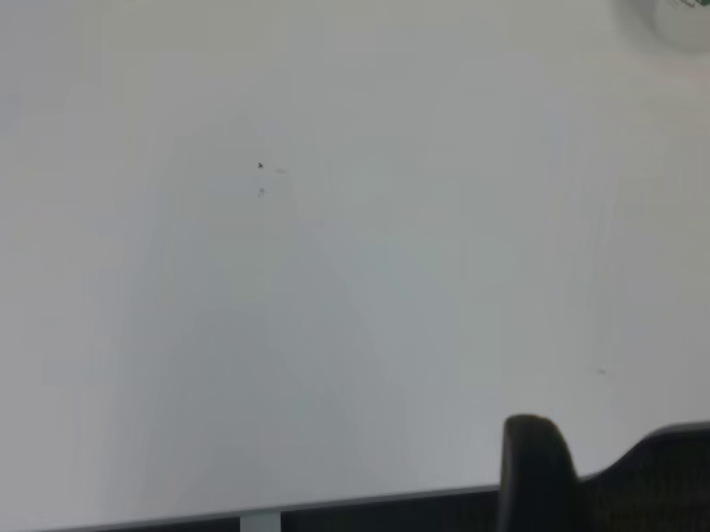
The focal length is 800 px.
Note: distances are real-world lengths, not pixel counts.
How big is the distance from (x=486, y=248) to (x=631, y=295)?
9.9 centimetres

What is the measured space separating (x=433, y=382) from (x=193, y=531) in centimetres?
115.1

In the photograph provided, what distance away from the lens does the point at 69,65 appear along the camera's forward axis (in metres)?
0.621

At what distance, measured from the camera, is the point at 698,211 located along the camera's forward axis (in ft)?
1.783

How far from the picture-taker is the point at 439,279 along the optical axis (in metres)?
0.528

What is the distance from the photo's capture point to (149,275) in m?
0.539

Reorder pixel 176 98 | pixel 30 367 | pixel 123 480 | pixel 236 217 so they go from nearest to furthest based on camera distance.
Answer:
pixel 123 480 → pixel 30 367 → pixel 236 217 → pixel 176 98

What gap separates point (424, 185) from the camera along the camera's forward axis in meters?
0.562

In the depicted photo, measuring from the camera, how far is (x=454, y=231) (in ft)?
1.786

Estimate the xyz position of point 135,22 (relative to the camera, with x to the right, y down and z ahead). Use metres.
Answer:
(-0.170, -0.188, 0.638)

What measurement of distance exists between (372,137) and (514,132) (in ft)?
0.338

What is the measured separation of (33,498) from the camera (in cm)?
47.6

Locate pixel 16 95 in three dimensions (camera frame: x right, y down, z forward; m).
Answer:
(-0.249, -0.125, 0.610)

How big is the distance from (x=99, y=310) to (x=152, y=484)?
0.399ft

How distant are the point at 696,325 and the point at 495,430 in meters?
0.149

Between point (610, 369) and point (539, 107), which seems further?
point (539, 107)

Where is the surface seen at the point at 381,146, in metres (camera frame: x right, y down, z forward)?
(0.019, -0.086, 0.578)

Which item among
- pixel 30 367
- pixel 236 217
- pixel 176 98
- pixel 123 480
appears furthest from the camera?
pixel 176 98

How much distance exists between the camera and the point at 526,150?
1.876 feet

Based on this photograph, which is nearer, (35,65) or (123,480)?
(123,480)

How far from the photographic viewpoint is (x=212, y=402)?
0.497 metres

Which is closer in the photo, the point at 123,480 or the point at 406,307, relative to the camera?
the point at 123,480

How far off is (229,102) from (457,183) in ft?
0.592
